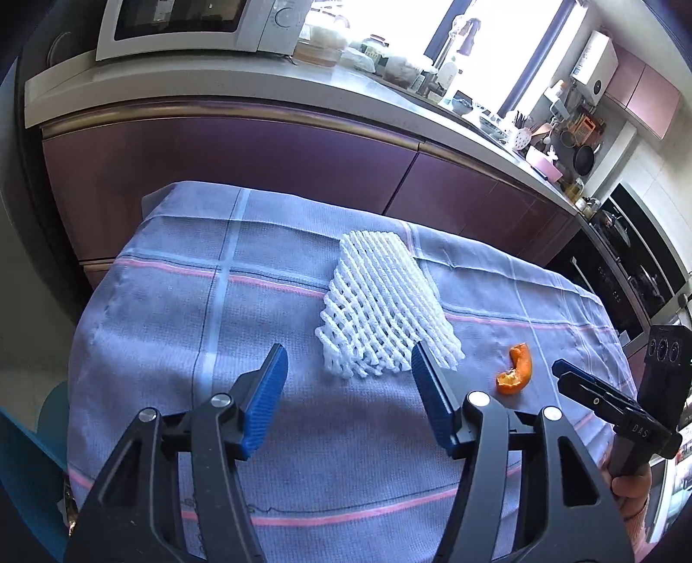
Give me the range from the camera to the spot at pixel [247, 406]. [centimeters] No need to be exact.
7 cm.
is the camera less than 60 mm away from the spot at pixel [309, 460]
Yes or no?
No.
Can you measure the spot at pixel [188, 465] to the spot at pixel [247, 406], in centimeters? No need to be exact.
7 cm.
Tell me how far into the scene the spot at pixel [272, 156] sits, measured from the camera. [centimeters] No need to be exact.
39 cm.
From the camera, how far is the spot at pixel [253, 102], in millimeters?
303 mm.
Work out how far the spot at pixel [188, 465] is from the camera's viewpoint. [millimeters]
85 mm.
